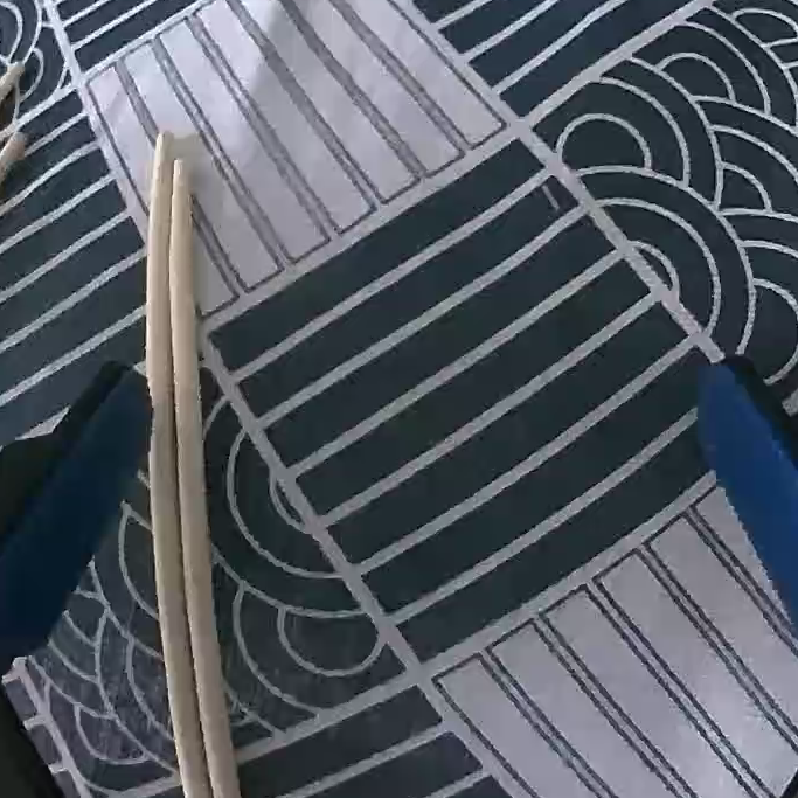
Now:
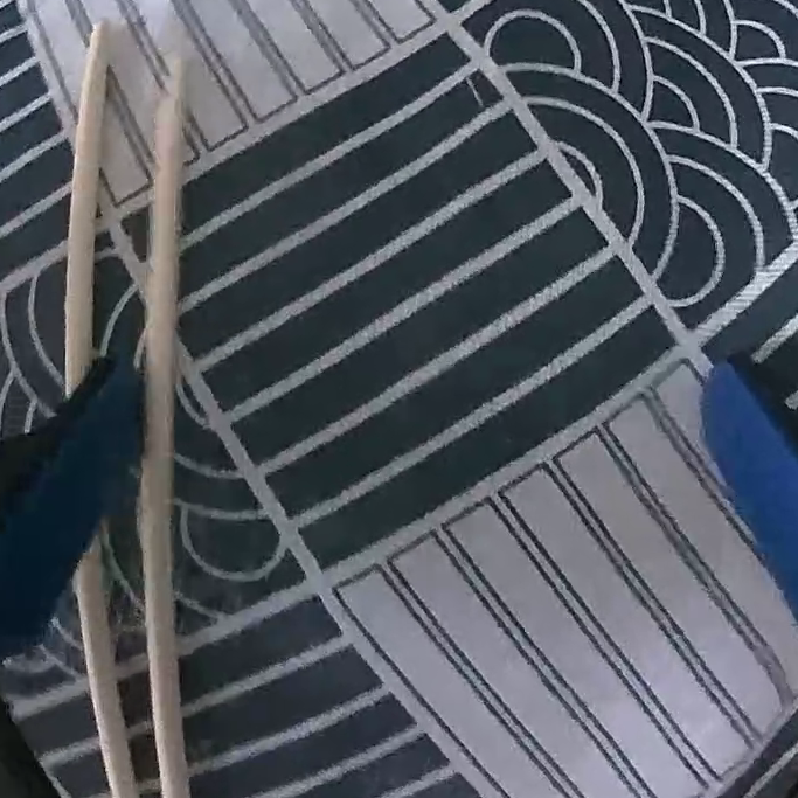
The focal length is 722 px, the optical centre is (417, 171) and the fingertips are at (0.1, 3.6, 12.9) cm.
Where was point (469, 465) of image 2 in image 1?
[565, 555]
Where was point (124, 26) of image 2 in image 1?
[197, 140]
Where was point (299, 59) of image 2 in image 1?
[375, 168]
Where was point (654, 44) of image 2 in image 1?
[721, 132]
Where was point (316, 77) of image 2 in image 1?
[392, 186]
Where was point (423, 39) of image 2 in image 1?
[495, 144]
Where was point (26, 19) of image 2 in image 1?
[99, 136]
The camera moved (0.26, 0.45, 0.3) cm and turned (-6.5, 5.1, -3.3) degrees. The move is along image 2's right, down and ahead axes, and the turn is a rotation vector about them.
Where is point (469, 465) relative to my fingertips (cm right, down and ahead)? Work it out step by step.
Same point in image 1: (565, 555)
Lens distortion: too large to triangulate
Depth ~ 11.1 cm
Right of the camera ~ 0.9 cm
Down from the camera ~ 4.8 cm
Offset = (right, down, depth) - fingertips = (0.9, 4.8, 11.1) - (0.1, 3.6, 12.9) = (0.8, 1.2, -1.8) cm
Between the fingers? yes
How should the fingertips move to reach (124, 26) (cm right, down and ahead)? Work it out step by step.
Same point in image 1: (197, 140)
Lens distortion: too large to triangulate
Depth ~ 14.1 cm
Right of the camera ~ -6.2 cm
Down from the camera ~ -3.1 cm
Offset = (right, down, depth) - fingertips = (-6.2, -3.1, 14.1) - (0.1, 3.6, 12.9) = (-6.3, -6.7, 1.2) cm
Between the fingers? no
